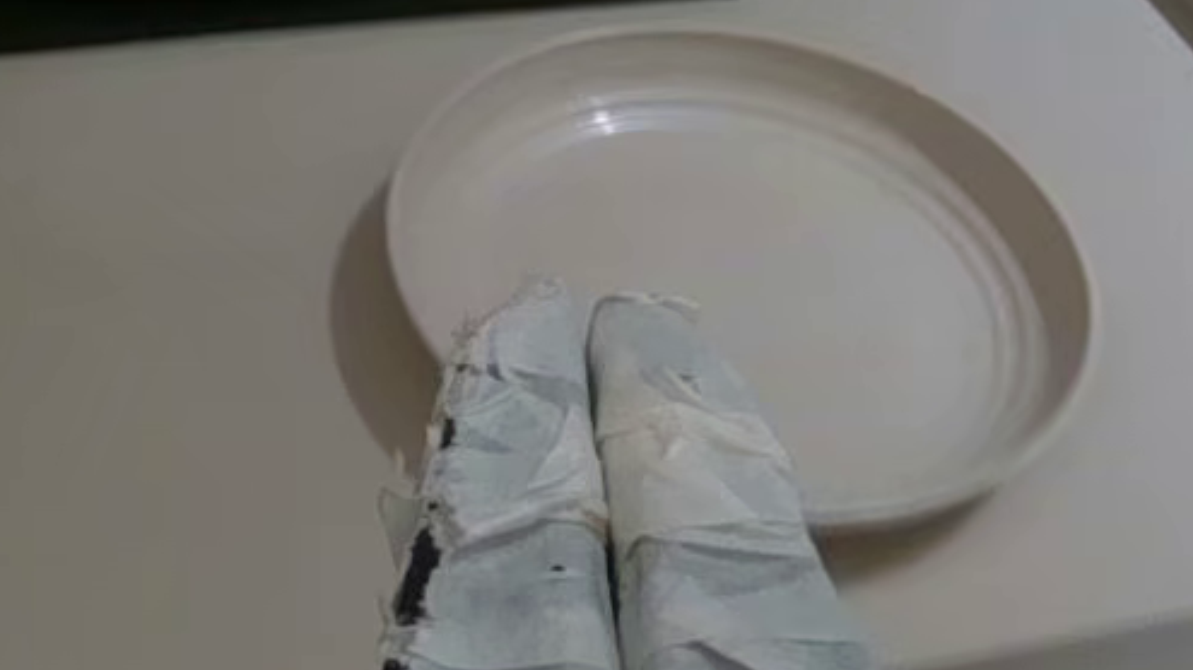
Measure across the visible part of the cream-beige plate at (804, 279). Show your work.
Physical size ≈ 20.0 cm
Opposite edges: (440, 114), (1072, 402)
Size in the image = sqrt((1072 - 440)^2 + (402 - 114)^2) = 695 px
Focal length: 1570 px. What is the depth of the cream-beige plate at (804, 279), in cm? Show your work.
Distance = focal length * physical size / size in the image = 1570 * 20.0 / 695 = 45.2 cm
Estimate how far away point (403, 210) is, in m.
0.45
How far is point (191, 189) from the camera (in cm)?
47.4
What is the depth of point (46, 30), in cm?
51.3
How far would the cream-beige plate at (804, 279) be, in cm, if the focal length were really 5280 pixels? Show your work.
Distance = focal length * physical size / size in the image = 5280 * 20.0 / 695 = 151.9 cm
